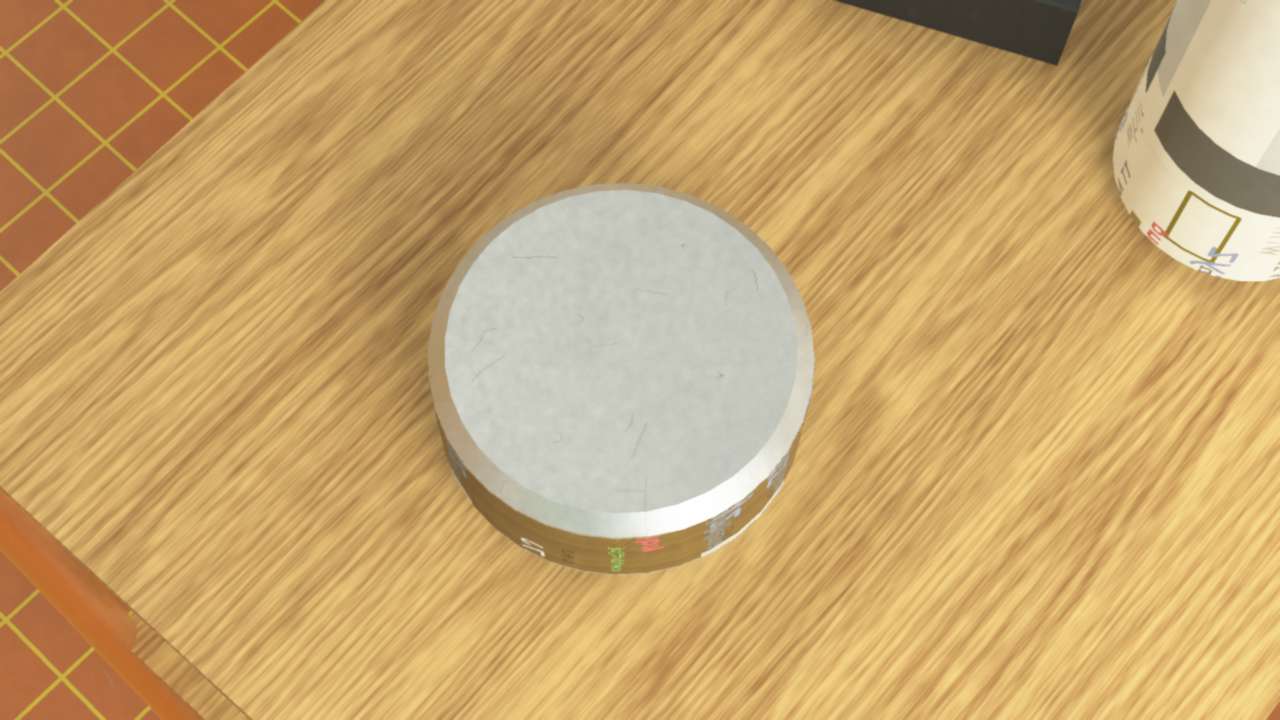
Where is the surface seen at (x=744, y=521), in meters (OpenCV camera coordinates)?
(0.023, 0.036, 0.432)

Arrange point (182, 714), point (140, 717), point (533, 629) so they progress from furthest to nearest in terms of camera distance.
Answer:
point (140, 717), point (182, 714), point (533, 629)

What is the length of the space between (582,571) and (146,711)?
1.629 ft

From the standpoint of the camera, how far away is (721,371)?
1.380 feet

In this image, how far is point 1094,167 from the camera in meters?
0.482

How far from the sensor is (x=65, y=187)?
0.976 meters

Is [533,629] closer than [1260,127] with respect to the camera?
No

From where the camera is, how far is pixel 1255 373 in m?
0.460

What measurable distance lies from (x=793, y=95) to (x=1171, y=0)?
103 millimetres

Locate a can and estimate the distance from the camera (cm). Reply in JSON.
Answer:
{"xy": [620, 377], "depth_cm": 42.0}

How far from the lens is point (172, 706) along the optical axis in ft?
2.368

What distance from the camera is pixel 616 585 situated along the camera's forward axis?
0.438 meters

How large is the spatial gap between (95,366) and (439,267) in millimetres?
84

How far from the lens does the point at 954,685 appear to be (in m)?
0.430

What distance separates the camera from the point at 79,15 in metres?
1.017

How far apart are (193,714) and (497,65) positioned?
1.170ft

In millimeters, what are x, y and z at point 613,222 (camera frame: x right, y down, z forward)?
(-6, -31, 435)

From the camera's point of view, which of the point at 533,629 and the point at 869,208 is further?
the point at 869,208
